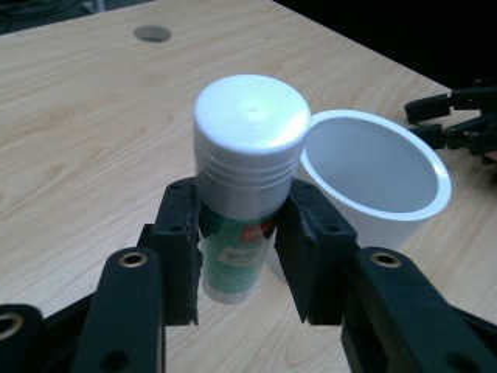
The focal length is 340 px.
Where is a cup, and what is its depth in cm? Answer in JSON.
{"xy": [378, 171], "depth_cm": 22.4}
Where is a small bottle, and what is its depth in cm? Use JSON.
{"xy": [252, 123], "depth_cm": 7.5}
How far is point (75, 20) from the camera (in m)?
0.449
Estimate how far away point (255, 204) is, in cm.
8.4
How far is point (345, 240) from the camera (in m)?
0.074
